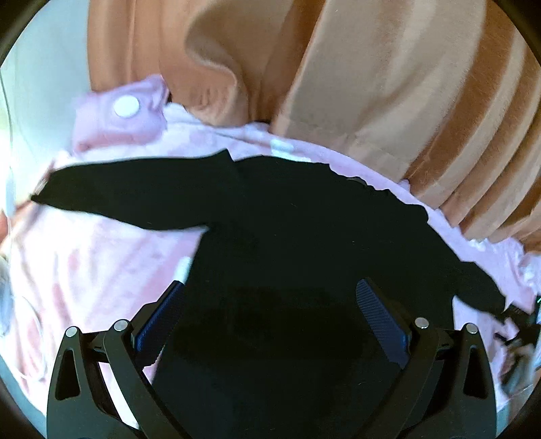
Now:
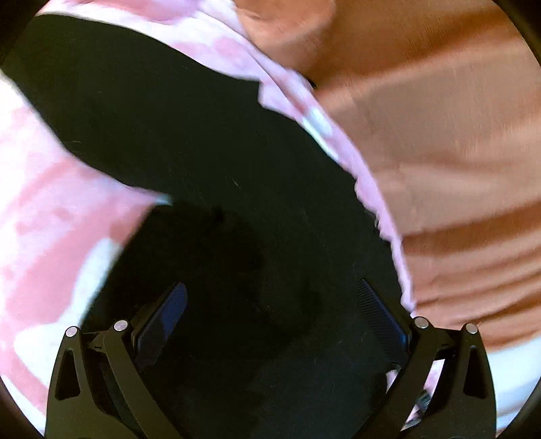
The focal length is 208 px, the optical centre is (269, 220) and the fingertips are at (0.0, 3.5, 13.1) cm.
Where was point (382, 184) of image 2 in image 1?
[354, 154]
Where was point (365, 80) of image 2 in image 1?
[285, 99]
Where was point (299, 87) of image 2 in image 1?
[255, 133]
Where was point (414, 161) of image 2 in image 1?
[360, 123]
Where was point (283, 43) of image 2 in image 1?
[226, 113]
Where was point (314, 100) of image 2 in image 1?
[269, 134]
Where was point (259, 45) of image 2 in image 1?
[214, 124]
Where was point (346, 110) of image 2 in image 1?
[288, 127]
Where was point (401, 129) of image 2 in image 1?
[330, 111]
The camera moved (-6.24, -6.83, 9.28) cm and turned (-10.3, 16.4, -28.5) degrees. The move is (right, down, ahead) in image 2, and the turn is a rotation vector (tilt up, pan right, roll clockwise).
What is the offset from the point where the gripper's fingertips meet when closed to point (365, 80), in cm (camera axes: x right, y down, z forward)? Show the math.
In image 1: (285, 99)
Lens distortion: too large to triangulate
Depth ≈ 18.5 cm
Right of the camera ≈ 11.3 cm
Down from the camera ≈ -16.6 cm
From the fingertips = (right, down, depth) − fingertips = (11.3, -16.6, 18.5) − (0.0, 3.5, 13.1) = (11.3, -20.1, 5.4) cm
Between the fingers? no
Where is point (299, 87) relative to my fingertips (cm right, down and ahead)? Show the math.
In image 1: (255, 133)
Lens distortion: significant, but it mostly cancels in the depth
Corrected for the turn = (255, 133) rotated by (10.3, -16.4, 28.5) degrees = (251, 71)
Parallax in x = 251 − 299 = -48 px
Pixels from centre = 251 − 269 = -18 px
Depth = (focal length × move right − pixels from centre × move ahead) ÷ parallax = (208 × (-6.24) − (-18) × 9.28) ÷ (-48) = (-1297.92 − (-167.04)) ÷ (-48) = -1130.88 ÷ (-48) = 23.6 cm
Right of the camera ≈ 4.0 cm
Down from the camera ≈ -17.9 cm
From the fingertips = (right, down, depth) − fingertips = (4.0, -17.9, 23.6) − (0.0, 3.5, 13.1) = (4.0, -21.4, 10.5) cm
Between the fingers? no
